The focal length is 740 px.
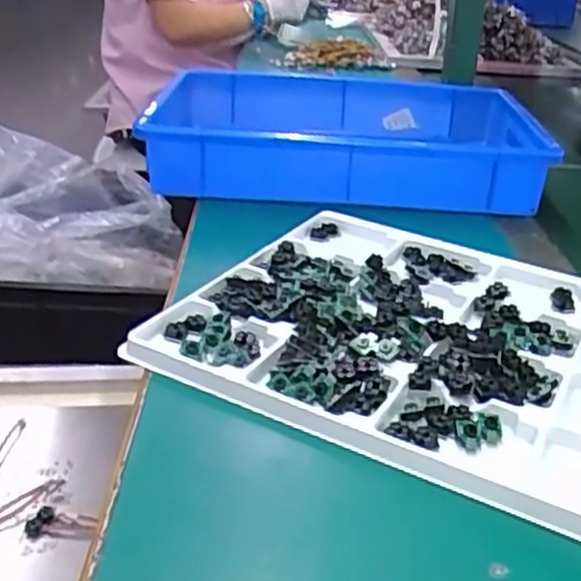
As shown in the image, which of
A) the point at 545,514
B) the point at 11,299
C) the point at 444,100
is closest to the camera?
the point at 545,514

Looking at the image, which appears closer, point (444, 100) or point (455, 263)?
point (455, 263)

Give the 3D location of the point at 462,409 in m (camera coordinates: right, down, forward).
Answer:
(0.105, 0.073, 0.448)

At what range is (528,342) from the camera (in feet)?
1.71

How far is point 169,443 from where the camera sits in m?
0.47

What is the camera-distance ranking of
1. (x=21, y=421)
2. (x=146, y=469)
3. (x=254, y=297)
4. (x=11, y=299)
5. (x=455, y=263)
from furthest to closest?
1. (x=11, y=299)
2. (x=21, y=421)
3. (x=455, y=263)
4. (x=254, y=297)
5. (x=146, y=469)

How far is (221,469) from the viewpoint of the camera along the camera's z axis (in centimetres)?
45.3

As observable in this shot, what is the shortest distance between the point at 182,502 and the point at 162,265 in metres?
0.88

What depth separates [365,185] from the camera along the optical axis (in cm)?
75.7

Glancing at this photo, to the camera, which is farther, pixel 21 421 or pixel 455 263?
pixel 21 421

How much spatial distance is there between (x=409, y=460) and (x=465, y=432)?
0.141 ft

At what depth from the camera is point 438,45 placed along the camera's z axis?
1506mm

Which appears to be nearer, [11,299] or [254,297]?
[254,297]

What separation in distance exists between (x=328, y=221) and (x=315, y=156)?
0.281ft

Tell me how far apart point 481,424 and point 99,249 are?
976mm

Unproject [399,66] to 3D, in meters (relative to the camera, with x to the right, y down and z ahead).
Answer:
(0.218, -0.447, 1.434)

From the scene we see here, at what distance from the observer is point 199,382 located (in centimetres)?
47.4

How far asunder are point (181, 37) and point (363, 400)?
49.02 inches

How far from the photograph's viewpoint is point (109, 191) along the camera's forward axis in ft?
4.43

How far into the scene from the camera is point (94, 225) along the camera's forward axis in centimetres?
124.3

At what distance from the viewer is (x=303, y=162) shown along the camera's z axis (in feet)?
2.41

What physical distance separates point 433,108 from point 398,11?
80.7 cm

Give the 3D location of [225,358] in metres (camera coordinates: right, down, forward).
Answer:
(-0.043, 0.045, 0.495)
